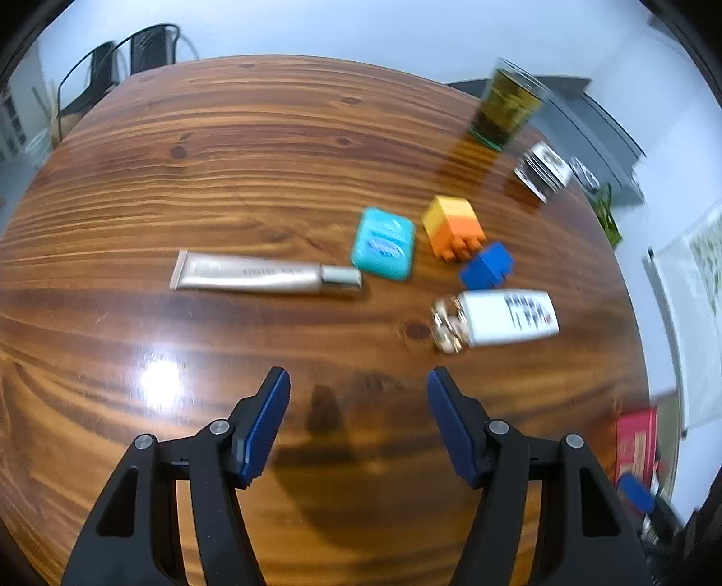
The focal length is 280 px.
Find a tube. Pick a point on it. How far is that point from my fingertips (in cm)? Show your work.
Where the fingertips would meet: at (355, 373), depth ~ 13.1 cm
Tube: at (253, 276), depth ~ 16.3 cm
Forward = object depth - fingertip depth = 16.3 - 13.1 = 3.2 cm
Right of the fingertips ~ -6.3 cm
Down from the fingertips ~ -5.1 cm
Straight-line distance = sqrt(forward**2 + right**2 + down**2) = sqrt(3.2**2 + (-6.3)**2 + (-5.1)**2) = 8.7 cm
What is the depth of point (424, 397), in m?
0.166
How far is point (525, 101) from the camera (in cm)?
23.9
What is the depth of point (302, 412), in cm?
14.8
